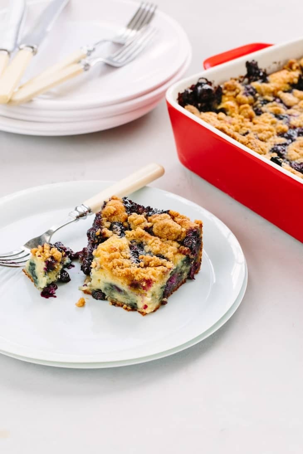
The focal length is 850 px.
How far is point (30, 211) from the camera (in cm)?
66.3
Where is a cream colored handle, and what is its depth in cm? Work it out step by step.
Pixel: (126, 185)
Edges: (86, 206), (162, 167)
Span in the image = sqrt((162 - 86)^2 + (206 - 167)^2) = 85 px
Physical span ≈ 6.7 cm
Distance = focal length * physical span / span in the image = 850 * 6.7 / 85 = 67.0 cm
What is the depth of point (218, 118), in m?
0.720
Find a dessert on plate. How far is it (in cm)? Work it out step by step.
Pixel: (139, 254)
Edges: (82, 270), (201, 238)
Span in the image = sqrt((201 - 82)^2 + (270 - 238)^2) = 123 px
Physical span ≈ 8.7 cm
Distance = focal length * physical span / span in the image = 850 * 8.7 / 123 = 60.1 cm
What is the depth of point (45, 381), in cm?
55.8
